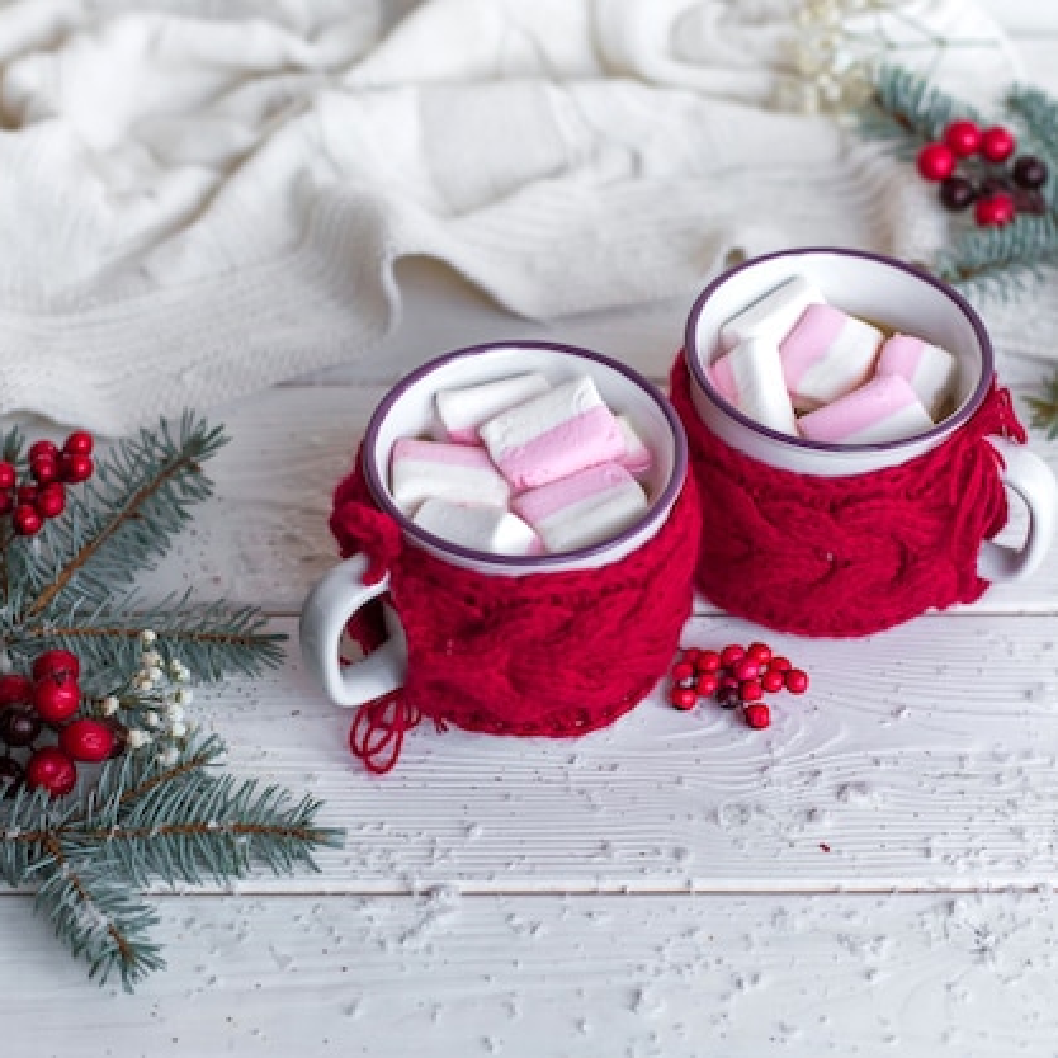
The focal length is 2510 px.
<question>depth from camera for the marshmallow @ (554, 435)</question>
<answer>Maybe 67.9 centimetres.</answer>
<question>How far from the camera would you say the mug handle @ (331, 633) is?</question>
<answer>Close to 65.7 centimetres.</answer>
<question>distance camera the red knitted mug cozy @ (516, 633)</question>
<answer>It's 64.6 centimetres away.</answer>
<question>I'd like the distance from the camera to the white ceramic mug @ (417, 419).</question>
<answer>69.4 centimetres or so.</answer>
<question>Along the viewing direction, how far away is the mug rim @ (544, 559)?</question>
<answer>Estimated at 63.8 centimetres.</answer>
